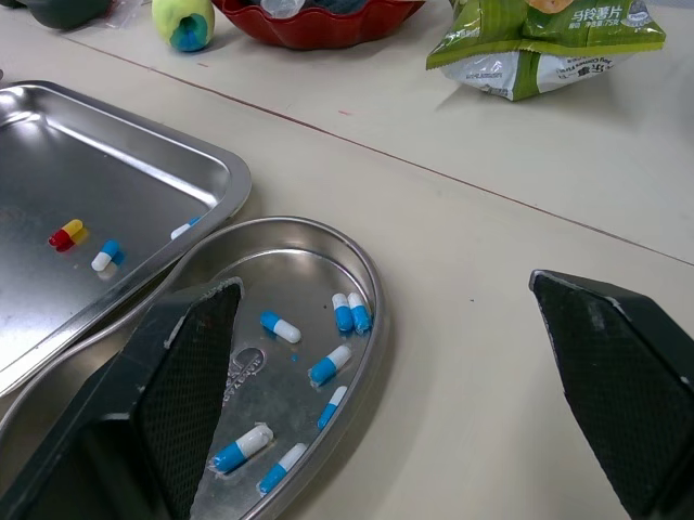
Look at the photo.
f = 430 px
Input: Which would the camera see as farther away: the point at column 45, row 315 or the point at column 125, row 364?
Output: The point at column 45, row 315.
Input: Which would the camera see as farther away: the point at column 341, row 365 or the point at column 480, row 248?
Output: The point at column 480, row 248.
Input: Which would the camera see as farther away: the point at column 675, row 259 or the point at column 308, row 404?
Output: The point at column 675, row 259.
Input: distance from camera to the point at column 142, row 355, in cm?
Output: ~6.4 centimeters.
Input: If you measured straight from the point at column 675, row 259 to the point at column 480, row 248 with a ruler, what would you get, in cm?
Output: ~10.1 centimeters.
